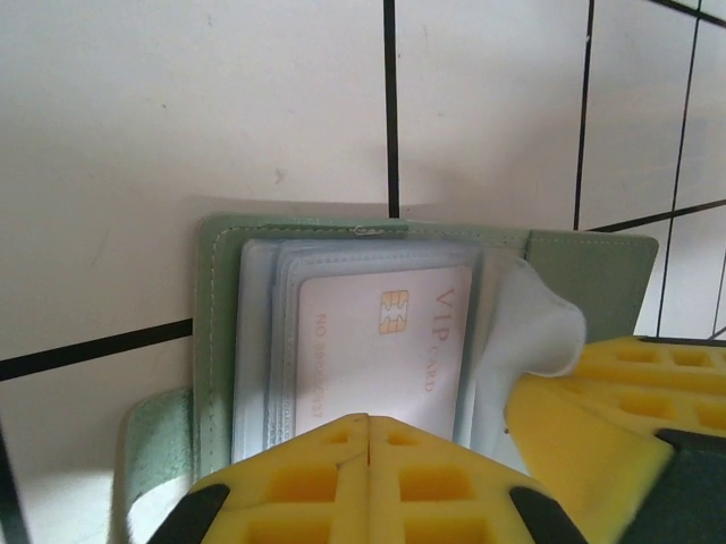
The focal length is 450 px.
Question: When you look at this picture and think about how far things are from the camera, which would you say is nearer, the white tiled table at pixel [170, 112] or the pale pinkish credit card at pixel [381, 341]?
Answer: white tiled table

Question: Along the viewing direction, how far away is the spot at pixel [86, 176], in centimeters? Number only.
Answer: 8.6

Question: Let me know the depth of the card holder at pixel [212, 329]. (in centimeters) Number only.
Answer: 10.2

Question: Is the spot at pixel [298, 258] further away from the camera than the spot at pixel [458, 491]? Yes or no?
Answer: yes

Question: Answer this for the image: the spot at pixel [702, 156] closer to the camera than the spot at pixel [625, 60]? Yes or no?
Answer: no

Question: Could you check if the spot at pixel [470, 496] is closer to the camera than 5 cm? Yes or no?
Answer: no

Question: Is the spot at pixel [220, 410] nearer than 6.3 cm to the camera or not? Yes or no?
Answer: no

